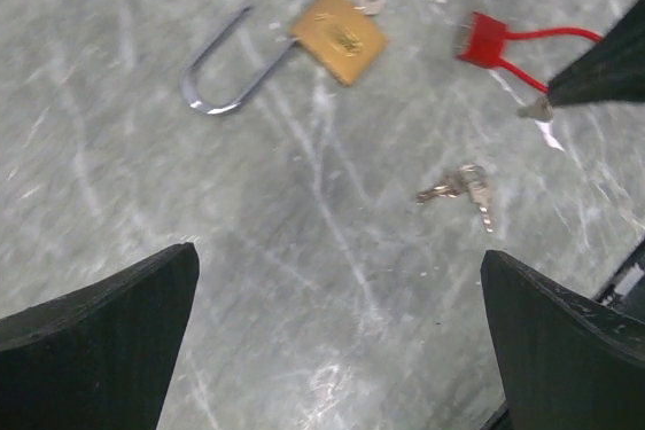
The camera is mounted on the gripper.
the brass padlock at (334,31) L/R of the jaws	left
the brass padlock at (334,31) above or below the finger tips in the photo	above
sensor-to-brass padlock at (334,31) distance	344 millimeters
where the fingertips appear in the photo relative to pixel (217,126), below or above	below
